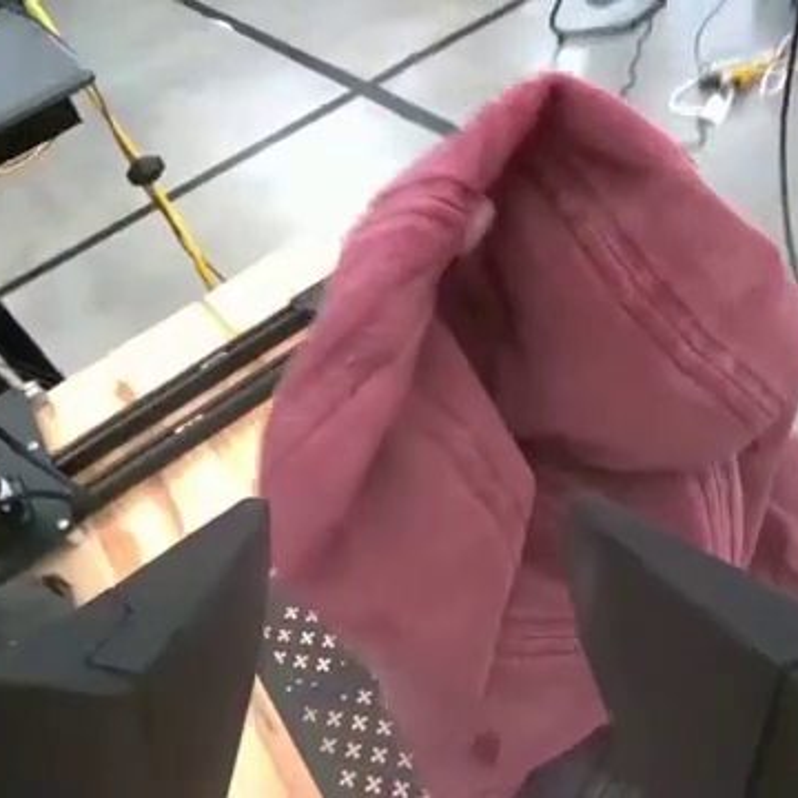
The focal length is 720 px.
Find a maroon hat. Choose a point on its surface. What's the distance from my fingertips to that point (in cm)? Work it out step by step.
Where the fingertips would meet: pixel (425, 526), depth ≈ 10.9 cm
Maroon hat: pixel (561, 377), depth ≈ 20.4 cm
Ahead = object depth − fingertip depth = 20.4 − 10.9 = 9.5 cm
Right of the fingertips ≈ 4.8 cm
Down from the fingertips ≈ -2.6 cm
Straight-line distance = √(ahead² + right² + down²) = √(9.5² + 4.8² + (-2.6)²) = 11.0 cm
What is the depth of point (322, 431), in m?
0.171
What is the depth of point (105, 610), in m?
0.068
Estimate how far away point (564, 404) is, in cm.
20.6
